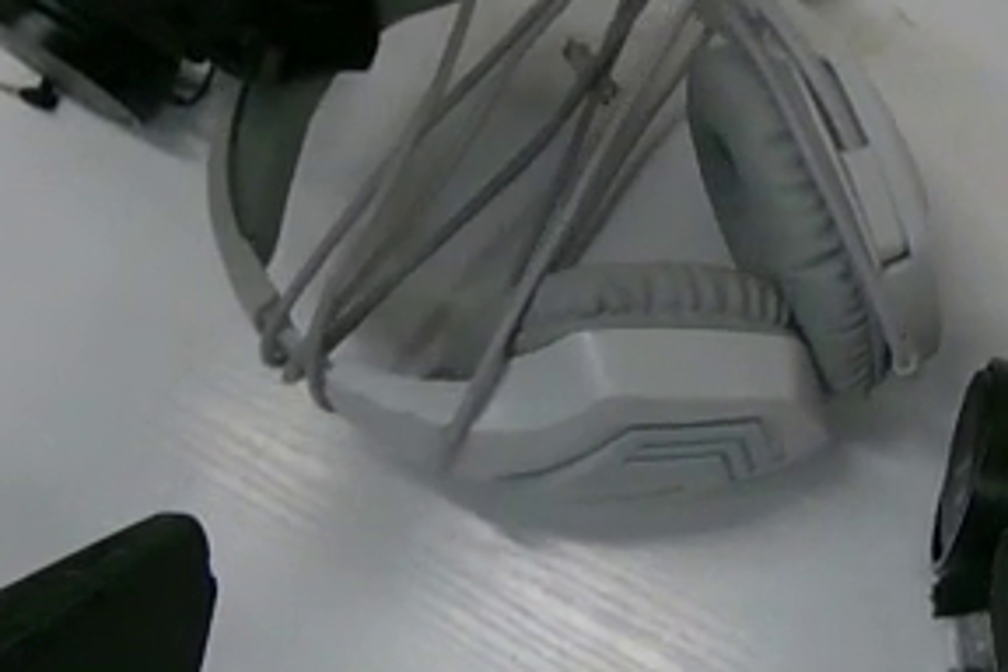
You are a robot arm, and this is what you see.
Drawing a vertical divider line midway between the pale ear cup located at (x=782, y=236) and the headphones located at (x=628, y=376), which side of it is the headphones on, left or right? Left
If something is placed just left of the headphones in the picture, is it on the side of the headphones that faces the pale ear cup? No
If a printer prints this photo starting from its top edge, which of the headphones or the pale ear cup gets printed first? The pale ear cup
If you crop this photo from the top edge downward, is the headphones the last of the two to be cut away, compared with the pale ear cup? Yes
